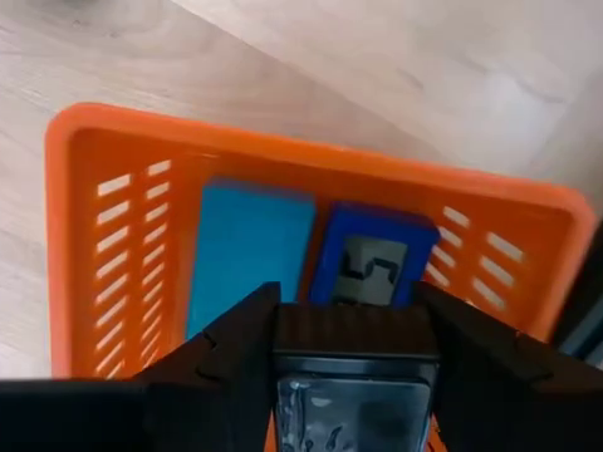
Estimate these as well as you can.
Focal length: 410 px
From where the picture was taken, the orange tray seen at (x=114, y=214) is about 4.0 inches away.
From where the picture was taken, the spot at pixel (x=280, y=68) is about 5.1 inches away.
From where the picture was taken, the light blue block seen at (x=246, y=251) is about 5.1 inches away.
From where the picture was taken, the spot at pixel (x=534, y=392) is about 2.2 inches away.
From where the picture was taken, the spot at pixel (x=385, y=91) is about 5.1 inches away.
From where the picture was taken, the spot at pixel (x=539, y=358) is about 2.5 inches away.
